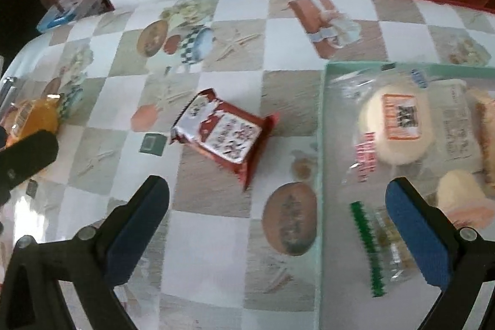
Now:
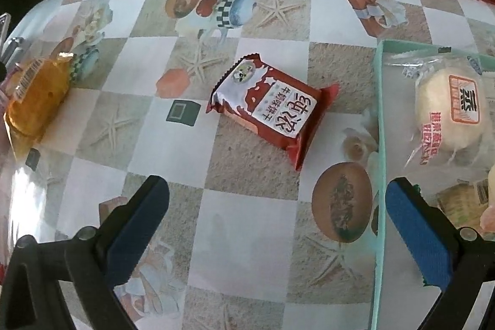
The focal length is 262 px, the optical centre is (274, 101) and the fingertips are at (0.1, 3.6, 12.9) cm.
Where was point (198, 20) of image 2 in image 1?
[165, 57]
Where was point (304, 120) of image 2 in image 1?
[248, 147]
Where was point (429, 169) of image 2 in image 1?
[368, 187]
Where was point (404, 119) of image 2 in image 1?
[344, 139]
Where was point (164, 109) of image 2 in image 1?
[138, 142]
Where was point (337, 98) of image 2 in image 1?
[284, 123]
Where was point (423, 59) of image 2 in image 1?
[362, 80]
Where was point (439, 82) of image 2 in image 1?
[375, 102]
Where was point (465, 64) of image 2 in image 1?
[405, 80]
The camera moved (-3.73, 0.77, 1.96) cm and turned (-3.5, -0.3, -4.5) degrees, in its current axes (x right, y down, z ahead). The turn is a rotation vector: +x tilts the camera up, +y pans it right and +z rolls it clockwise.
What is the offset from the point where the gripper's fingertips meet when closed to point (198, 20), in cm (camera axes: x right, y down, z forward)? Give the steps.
In image 1: (165, 57)
Lens distortion: too large to triangulate
Depth ≈ 24.1 cm
Right of the camera ≈ -7.5 cm
Down from the camera ≈ -7.9 cm
Offset = (right, down, depth) - fingertips = (-7.5, -7.9, 24.1) - (0.1, 3.6, 12.9) = (-7.6, -11.5, 11.2) cm
Between the fingers? no
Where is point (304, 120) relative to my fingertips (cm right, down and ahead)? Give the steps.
In image 1: (248, 147)
Lens distortion: small
Without the rotation = (248, 147) rotated by (3.5, 0.3, 4.5) degrees = (247, 129)
Parallax in x = 247 - 304 = -57 px
Pixels from centre = 247 - 274 = -27 px
Depth = (focal length · move right - pixels from centre · move ahead) / parallax = (262 · (-3.73) - (-27) · 1.96) / (-57) = (-977.26 - (-52.92)) / (-57) = -924.34 / (-57) = 16.2 cm
Right of the camera = (x - centre x) · depth / focal length = (304 - 274) · 16.2 / 262 = 1.9 cm
Down from the camera = (y - centre y) · depth / focal length = (120 - 101) · 16.2 / 262 = 1.2 cm
Offset = (right, down, depth) - fingertips = (1.9, 1.2, 16.2) - (0.1, 3.6, 12.9) = (1.8, -2.4, 3.3) cm
Between the fingers? no
